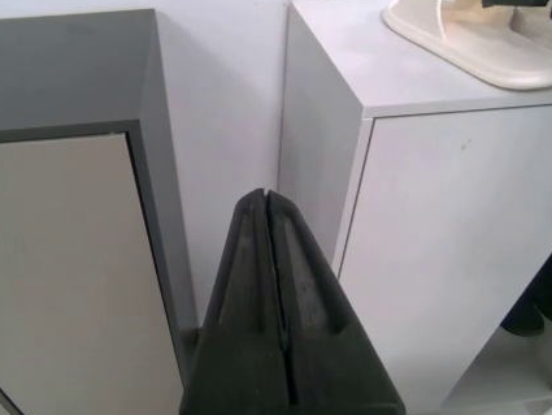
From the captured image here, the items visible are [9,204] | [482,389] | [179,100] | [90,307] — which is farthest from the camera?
[482,389]

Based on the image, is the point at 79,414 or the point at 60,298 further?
the point at 79,414

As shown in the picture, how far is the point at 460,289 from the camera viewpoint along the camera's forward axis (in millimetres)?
492

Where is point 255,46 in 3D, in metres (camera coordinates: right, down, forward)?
(-0.026, -0.196, 0.523)

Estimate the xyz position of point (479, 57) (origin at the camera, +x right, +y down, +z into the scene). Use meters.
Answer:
(0.156, -0.115, 0.348)

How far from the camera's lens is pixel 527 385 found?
0.767m

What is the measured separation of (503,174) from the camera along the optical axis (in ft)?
1.259

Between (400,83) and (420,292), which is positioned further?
(420,292)

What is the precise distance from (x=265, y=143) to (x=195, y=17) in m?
0.199

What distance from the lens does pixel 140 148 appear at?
0.313m

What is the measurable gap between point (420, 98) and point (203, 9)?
0.935ft

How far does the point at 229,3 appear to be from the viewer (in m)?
0.486

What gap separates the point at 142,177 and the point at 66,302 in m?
0.172

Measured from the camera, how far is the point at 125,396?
53.9 cm

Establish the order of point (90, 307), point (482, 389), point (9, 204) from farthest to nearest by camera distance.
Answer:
point (482, 389), point (90, 307), point (9, 204)

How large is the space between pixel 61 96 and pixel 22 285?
184 mm

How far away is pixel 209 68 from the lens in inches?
20.90

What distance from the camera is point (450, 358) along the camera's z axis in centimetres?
60.7

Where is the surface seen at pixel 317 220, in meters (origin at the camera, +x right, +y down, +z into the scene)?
(0.043, 0.014, 0.460)

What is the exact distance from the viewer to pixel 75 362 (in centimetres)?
46.9

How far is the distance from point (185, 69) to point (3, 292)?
0.327 metres

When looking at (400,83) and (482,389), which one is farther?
(482,389)

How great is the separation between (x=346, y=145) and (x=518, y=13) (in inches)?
8.08
